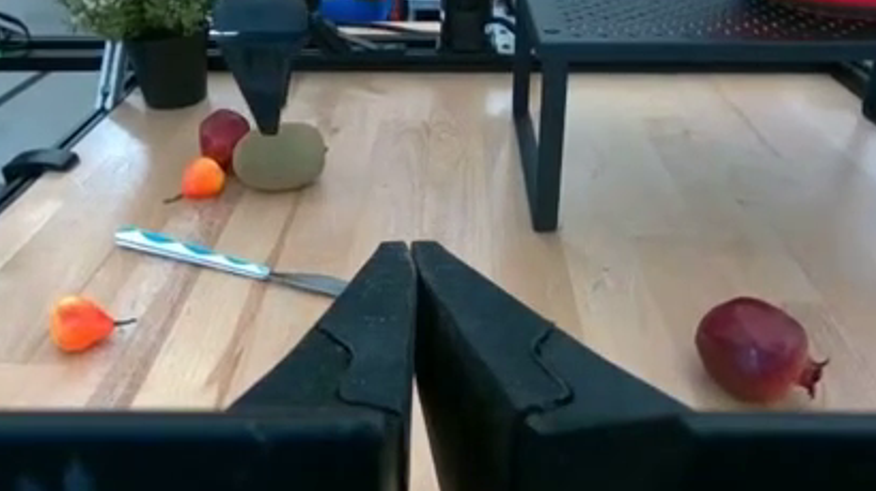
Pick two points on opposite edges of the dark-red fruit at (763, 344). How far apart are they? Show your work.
True size ≈ 4.7 cm
Edge pixels: (737, 397), (781, 309)
Size in the image = √((781 − 737)² + (397 − 309)²) = 98 px
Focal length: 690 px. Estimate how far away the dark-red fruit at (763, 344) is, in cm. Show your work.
Distance from the camera = focal length × true size / size in the image = 690 × 4.7 / 98 = 33.1 cm
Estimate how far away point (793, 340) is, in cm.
31.9
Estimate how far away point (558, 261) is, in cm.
44.4
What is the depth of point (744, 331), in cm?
32.4
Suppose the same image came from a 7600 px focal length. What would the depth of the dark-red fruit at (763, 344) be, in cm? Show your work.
Distance from the camera = focal length × true size / size in the image = 7600 × 4.7 / 98 = 364.5 cm
